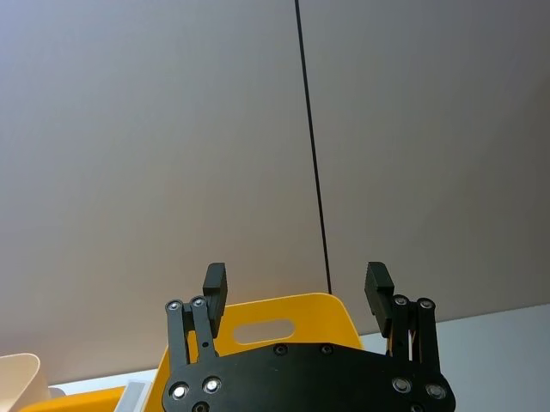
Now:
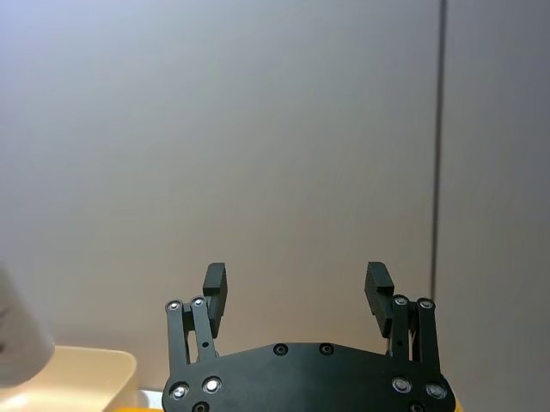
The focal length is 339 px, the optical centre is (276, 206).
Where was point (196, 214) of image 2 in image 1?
[78, 191]
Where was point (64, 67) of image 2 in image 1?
out of view
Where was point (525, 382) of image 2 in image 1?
[406, 291]
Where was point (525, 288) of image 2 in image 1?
[397, 213]
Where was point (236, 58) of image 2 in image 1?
[89, 14]
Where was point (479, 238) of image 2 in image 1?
[356, 174]
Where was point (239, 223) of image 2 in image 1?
[127, 194]
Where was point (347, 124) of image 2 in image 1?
[220, 78]
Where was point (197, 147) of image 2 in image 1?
[63, 117]
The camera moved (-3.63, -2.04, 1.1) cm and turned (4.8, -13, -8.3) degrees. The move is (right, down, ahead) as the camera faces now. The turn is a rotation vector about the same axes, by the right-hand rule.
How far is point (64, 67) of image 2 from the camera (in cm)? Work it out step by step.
In image 1: out of view, so can't triangulate
Estimated depth ≈ 43.7 cm
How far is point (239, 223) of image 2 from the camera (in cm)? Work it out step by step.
In image 1: (127, 194)
Lens distortion: small
Without the rotation = (127, 194) rotated by (-4.8, 13, 8.3) degrees = (213, 208)
Shift in x = 213 - 239 = -26 px
Pixels from centre = 213 - 276 = -63 px
Depth = (focal length · move right - pixels from centre · move ahead) / shift = (339 · (-3.63) - (-63) · 1.1) / (-26) = (-1230.57 - (-69.3)) / (-26) = -1161.27 / (-26) = 44.7 cm
